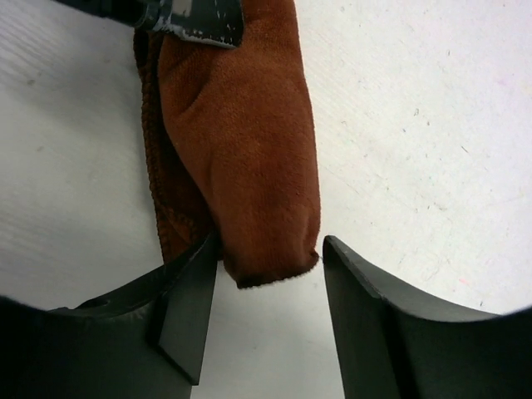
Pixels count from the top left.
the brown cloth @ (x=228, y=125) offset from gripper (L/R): Left: 1.8 cm.
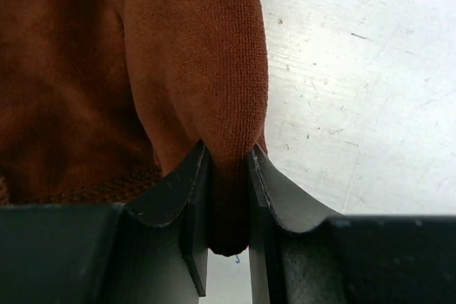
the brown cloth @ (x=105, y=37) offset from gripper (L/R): Left: 5.9 cm.
